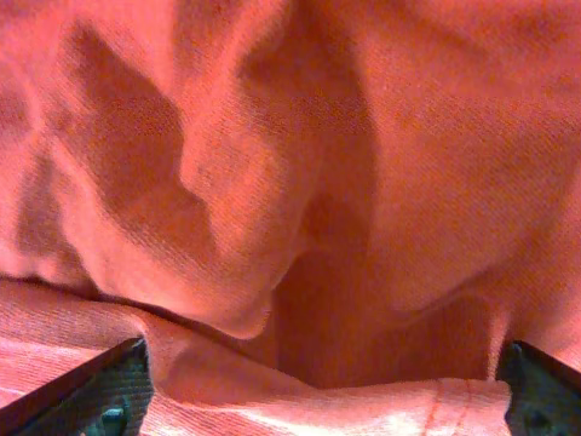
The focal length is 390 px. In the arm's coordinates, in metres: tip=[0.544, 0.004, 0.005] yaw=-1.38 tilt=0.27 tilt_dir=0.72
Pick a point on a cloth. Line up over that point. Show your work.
Cloth: pixel (334, 191)
Going straight down, the gripper lands at: (326, 349)
Offset right in the image ~ 0.002 m
Offset up in the image ~ 0.040 m
Image right, in the arm's axes = (cos(yaw), sin(yaw)) = (cos(-1.38), sin(-1.38)) = (0.190, -0.982)
Image up, in the arm's axes = (-sin(yaw), cos(yaw)) = (0.982, 0.190)
Move = offset right * image right + offset up * image up = 0.002 * (0.190, -0.982) + 0.040 * (0.982, 0.190) = (0.040, 0.006) m
Target = tip + move = (0.544, 0.004) + (0.040, 0.006) = (0.584, 0.010) m
Length of the move = sqrt(0.040**2 + 0.006**2) = 0.040 m
Lined up already (within 0.02 m)? 0.040 >= 0.02, so no
